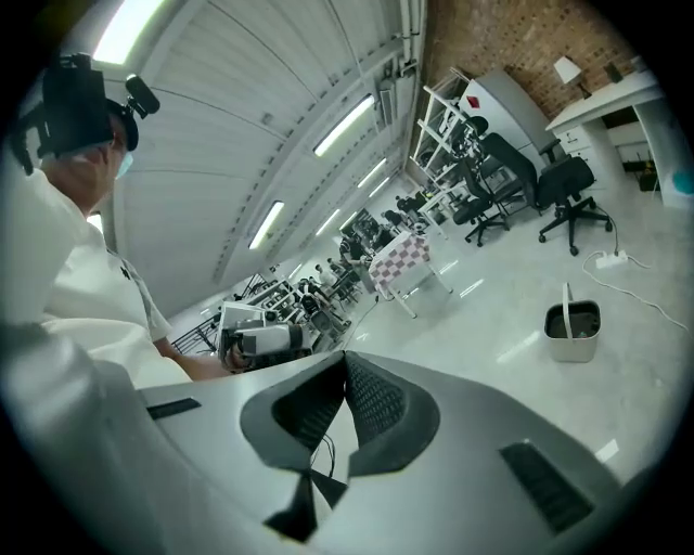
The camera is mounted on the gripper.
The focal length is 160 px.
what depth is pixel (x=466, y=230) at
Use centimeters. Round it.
Pixel (x=466, y=230) sits about 247 cm away.
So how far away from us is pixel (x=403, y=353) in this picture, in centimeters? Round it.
Somewhere near 144 cm.
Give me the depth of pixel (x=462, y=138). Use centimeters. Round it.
Roughly 173 cm from the viewpoint.
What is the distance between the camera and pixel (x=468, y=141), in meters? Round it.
That's 1.58 m.
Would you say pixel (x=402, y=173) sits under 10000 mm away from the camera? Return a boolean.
True
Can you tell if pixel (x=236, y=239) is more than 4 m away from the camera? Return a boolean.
False
